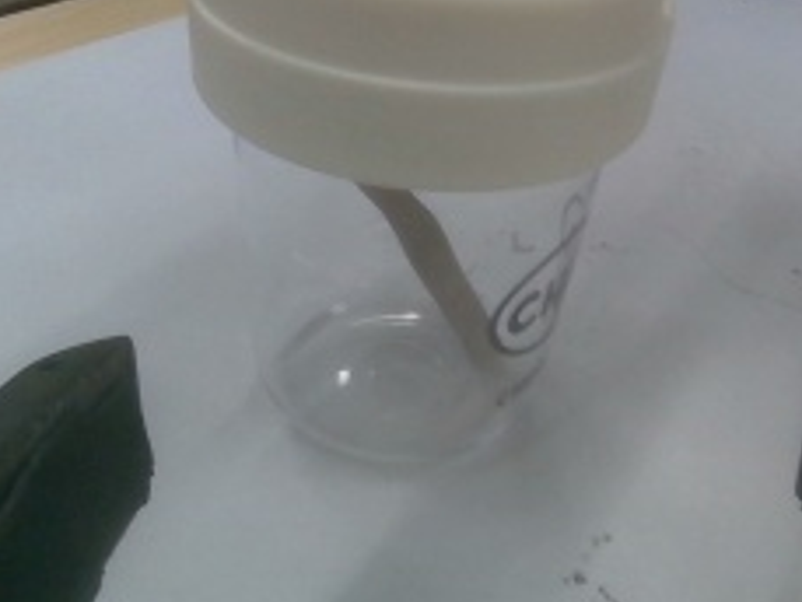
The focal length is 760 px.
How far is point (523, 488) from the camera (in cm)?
18.0
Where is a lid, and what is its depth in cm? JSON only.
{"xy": [429, 36], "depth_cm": 10.3}
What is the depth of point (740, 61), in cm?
37.3
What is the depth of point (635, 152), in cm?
30.2
